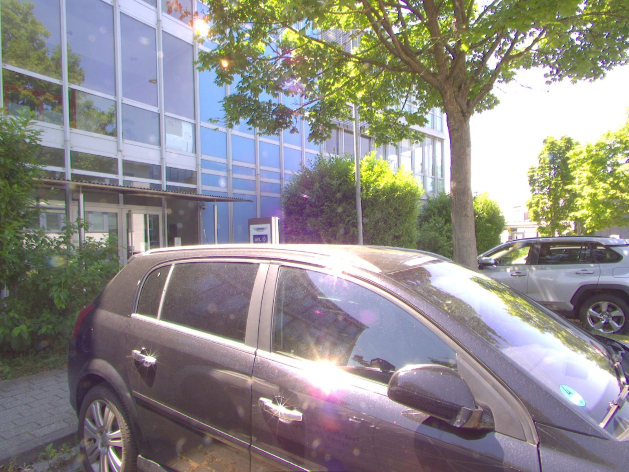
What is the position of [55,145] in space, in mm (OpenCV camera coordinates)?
(-5638, -1887, 8337)

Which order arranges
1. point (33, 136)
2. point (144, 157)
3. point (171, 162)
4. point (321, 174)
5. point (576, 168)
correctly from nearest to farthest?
point (33, 136)
point (144, 157)
point (171, 162)
point (321, 174)
point (576, 168)

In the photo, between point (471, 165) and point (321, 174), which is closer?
point (471, 165)

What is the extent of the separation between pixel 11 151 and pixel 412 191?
979 cm

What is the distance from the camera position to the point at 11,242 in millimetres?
4198

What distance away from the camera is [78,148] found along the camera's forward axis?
8.72 metres

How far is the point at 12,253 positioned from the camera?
4314 millimetres

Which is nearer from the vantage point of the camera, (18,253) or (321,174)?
(18,253)

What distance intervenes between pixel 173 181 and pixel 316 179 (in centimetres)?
458

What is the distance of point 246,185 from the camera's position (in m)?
13.0

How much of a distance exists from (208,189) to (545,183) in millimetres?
22826

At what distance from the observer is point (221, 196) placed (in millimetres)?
12190

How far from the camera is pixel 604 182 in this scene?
20.6 meters

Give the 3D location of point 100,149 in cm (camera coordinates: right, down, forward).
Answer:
(-511, -198, 914)

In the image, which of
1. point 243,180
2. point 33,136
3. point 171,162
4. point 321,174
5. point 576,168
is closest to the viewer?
point 33,136

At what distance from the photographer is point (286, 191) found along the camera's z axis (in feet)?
39.9

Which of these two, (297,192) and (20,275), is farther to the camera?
(297,192)

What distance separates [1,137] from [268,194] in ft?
31.8

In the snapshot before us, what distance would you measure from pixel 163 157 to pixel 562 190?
82.9 feet

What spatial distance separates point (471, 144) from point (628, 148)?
20.6 metres

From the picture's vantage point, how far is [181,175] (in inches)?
470

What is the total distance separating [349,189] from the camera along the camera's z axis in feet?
35.8

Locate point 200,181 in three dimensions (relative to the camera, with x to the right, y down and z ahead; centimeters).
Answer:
(-340, -155, 1149)
